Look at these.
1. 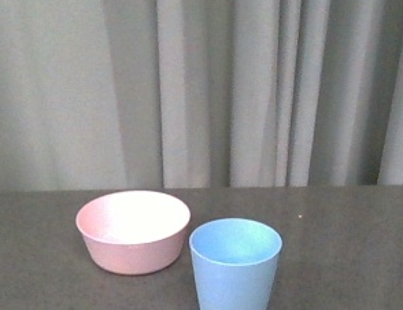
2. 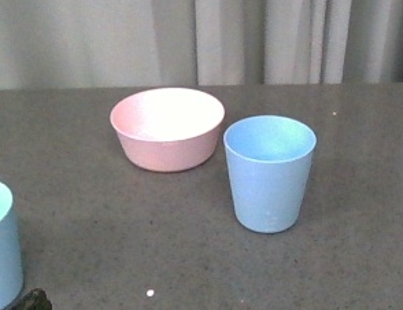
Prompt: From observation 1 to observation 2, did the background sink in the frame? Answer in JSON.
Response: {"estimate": "no"}

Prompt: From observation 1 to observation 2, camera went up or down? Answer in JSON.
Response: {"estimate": "down"}

